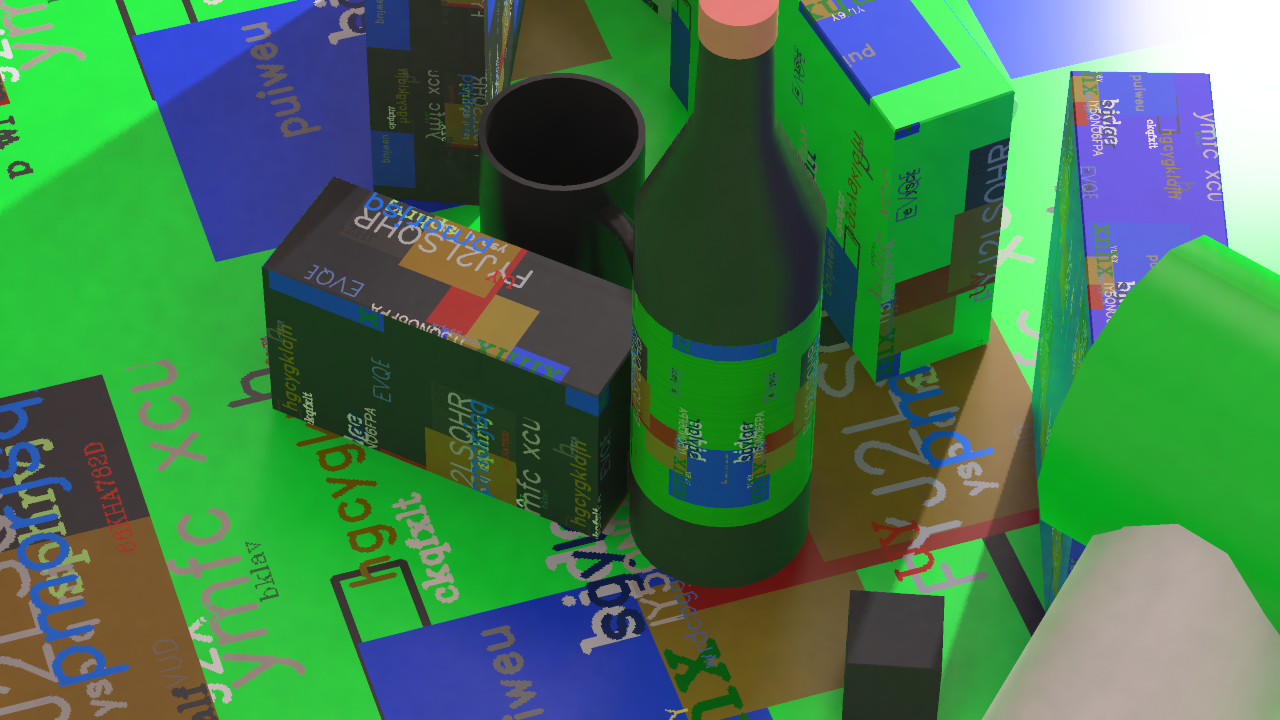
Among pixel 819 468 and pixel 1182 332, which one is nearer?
pixel 1182 332

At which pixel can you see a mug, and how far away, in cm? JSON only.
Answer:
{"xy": [563, 152], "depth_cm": 190.5}

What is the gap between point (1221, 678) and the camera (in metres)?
1.109

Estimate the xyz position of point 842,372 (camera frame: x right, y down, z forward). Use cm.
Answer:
(8.9, 0.5, 189.4)

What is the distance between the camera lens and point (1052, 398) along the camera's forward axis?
1.789 m

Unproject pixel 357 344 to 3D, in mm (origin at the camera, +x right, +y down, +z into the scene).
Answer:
(-118, -7, 1814)

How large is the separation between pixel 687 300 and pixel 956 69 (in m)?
0.188

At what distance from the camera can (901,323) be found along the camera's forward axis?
1.868 m

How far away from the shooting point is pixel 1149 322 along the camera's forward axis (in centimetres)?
112.0

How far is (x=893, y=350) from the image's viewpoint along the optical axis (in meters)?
1.879

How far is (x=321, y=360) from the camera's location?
6.018 feet

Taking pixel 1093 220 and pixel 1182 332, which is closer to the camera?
pixel 1182 332

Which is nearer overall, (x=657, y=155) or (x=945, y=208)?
(x=945, y=208)

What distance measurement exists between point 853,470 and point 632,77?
0.850 feet

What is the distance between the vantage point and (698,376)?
171.6cm

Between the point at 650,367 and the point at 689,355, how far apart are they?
0.028 metres

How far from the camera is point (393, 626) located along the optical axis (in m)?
1.796

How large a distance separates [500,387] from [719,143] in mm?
189
